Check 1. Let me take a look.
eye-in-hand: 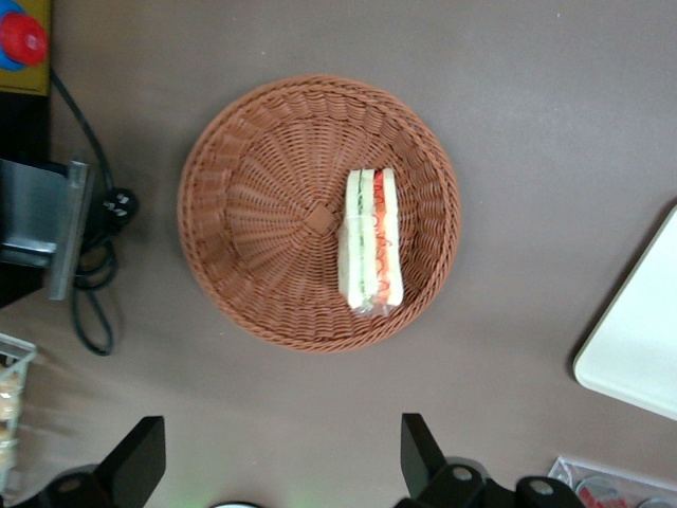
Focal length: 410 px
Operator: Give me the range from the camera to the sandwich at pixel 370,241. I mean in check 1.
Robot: 391 mm
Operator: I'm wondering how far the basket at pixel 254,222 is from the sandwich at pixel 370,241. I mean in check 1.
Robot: 151 mm
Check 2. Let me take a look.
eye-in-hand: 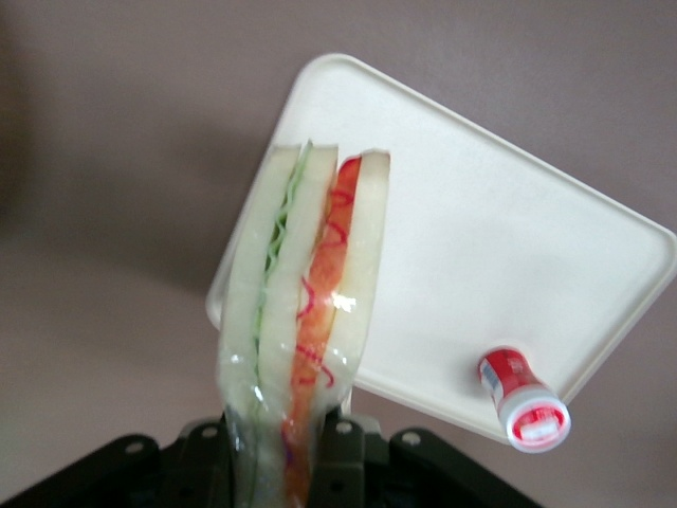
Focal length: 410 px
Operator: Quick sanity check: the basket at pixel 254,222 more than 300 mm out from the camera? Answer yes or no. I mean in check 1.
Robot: Yes
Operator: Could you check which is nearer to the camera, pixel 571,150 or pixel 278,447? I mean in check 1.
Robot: Pixel 571,150
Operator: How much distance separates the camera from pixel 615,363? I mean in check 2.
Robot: 423 mm
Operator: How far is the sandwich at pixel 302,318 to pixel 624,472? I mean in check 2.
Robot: 535 mm
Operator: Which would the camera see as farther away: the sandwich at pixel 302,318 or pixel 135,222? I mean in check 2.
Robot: Pixel 135,222
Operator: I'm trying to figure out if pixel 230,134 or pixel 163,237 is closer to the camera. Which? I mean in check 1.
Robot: Pixel 230,134
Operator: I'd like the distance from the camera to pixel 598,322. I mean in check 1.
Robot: 507 mm
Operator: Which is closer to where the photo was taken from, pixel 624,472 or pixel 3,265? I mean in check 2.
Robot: Pixel 3,265
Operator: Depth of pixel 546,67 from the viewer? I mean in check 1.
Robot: 422 mm
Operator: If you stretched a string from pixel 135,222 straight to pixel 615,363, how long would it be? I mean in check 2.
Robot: 492 mm
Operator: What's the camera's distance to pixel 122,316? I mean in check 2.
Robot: 398 mm
